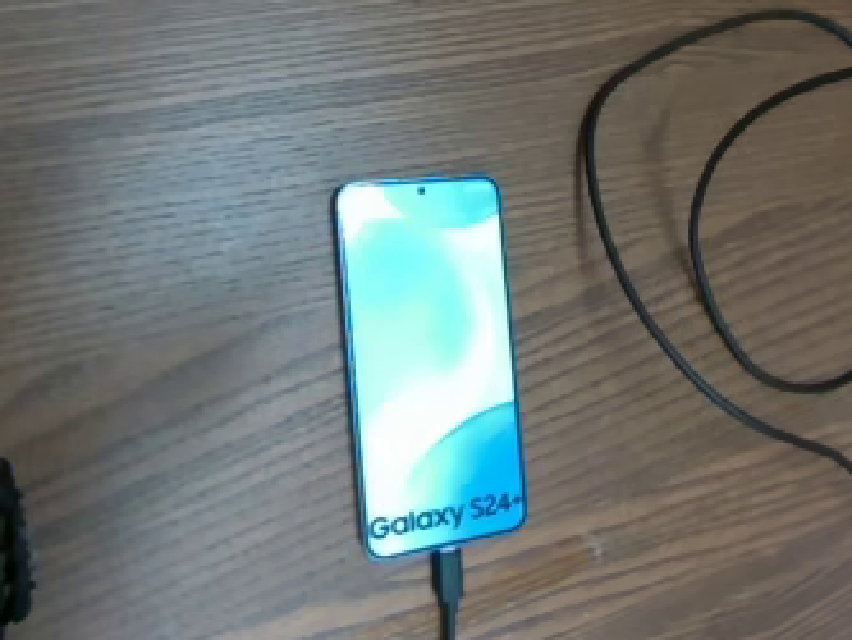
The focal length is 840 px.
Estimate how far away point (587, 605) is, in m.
0.387
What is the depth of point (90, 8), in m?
0.325
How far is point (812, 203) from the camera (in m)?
0.450
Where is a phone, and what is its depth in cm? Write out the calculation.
Pixel: (415, 224)
Edges: (416, 179), (446, 544)
Span in the image = sqrt((446 - 416)**2 + (544 - 179)**2) = 366 px
Physical span ~ 15.7 cm
Depth = focal length * physical span / span in the image = 840 * 15.7 / 366 = 36.0 cm
